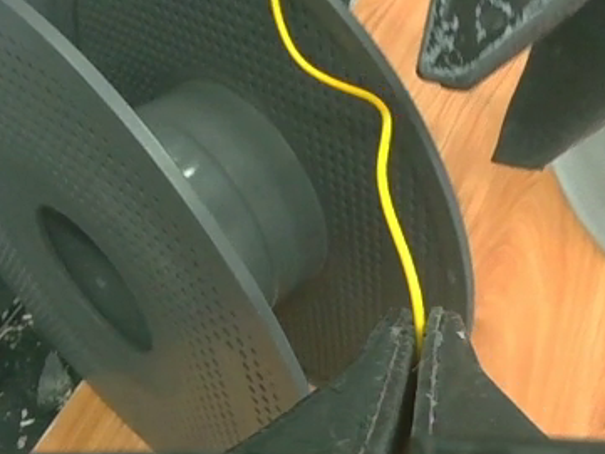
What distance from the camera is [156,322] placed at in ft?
0.693

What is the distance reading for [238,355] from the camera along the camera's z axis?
0.177 m

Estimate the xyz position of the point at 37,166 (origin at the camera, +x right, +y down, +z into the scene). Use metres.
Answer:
(-0.067, -0.016, 0.205)

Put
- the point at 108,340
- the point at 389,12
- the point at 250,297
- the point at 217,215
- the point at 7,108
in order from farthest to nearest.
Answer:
the point at 389,12 → the point at 108,340 → the point at 217,215 → the point at 7,108 → the point at 250,297

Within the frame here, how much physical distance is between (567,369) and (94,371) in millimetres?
271

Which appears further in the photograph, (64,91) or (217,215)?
(217,215)

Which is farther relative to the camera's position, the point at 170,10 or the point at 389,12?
the point at 389,12

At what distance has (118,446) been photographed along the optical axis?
316 mm

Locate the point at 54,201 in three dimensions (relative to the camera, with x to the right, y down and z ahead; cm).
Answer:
(-6.7, -0.7, 21.6)

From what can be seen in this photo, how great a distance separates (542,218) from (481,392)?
1.257 feet

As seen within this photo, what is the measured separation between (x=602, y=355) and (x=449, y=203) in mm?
302

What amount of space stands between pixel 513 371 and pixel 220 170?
0.254 m

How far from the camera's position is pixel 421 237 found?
0.668 ft

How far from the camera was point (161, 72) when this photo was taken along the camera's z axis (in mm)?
265

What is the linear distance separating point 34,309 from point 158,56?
0.387 feet

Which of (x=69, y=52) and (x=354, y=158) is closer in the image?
(x=69, y=52)

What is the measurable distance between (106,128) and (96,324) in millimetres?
120

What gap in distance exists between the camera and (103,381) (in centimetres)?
29.6

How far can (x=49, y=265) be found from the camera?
0.852ft

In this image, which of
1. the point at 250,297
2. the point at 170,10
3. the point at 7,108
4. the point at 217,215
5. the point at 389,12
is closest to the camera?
the point at 250,297

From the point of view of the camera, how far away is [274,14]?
19.8cm

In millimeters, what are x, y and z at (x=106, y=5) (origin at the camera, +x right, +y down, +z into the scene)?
(-66, -77, 268)

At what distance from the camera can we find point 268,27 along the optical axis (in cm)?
20.6
